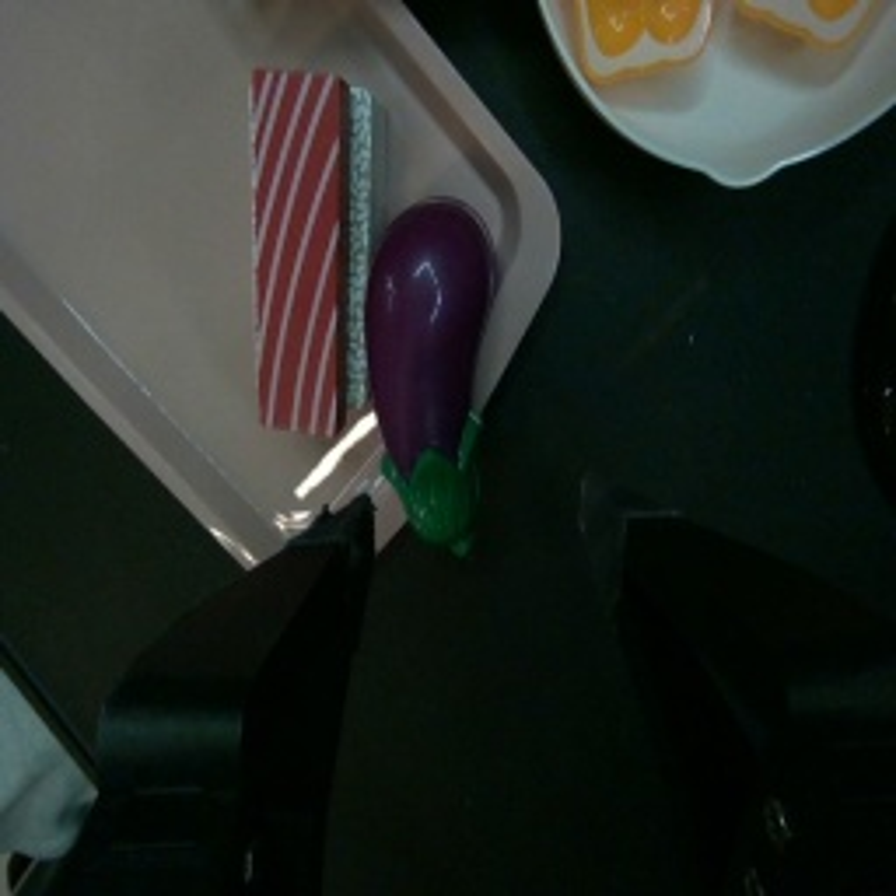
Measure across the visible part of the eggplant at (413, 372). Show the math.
Physical span: about 3.1 cm
Opposite edges: (367, 369), (469, 377)
Apparent span = sqrt((469 - 367)^2 + (377 - 369)^2) = 102 px
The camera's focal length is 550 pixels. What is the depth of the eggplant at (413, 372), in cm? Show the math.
Distance from the camera = focal length * physical span / apparent span = 550 * 3.1 / 102 = 16.7 cm
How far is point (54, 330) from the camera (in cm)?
21.0
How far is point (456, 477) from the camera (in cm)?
16.7
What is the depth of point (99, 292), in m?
0.214
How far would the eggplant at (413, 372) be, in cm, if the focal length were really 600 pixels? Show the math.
Distance from the camera = focal length * physical span / apparent span = 600 * 3.1 / 102 = 18.2 cm
